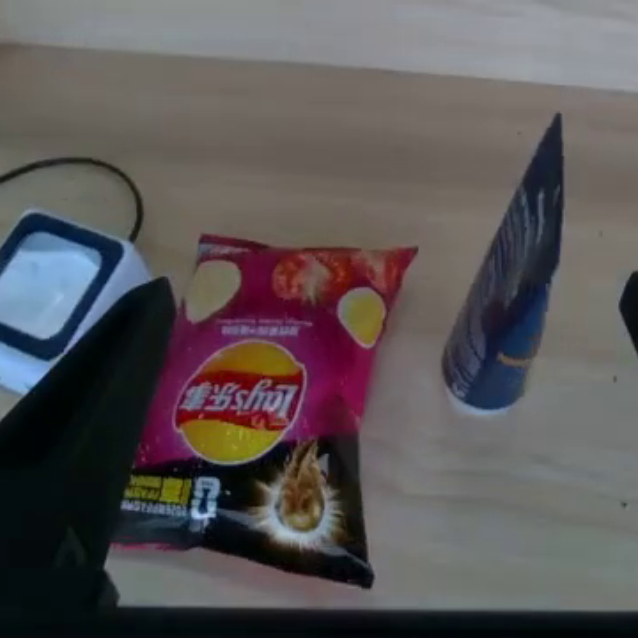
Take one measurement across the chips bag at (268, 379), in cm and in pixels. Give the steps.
Real span ≈ 20.0 cm
Opposite edges: (245, 558), (285, 248)
Span in pixels = √((285 − 245)² + (558 − 248)²) = 313 px
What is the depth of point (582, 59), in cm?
51.6
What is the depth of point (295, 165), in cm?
51.1
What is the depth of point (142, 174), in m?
0.514
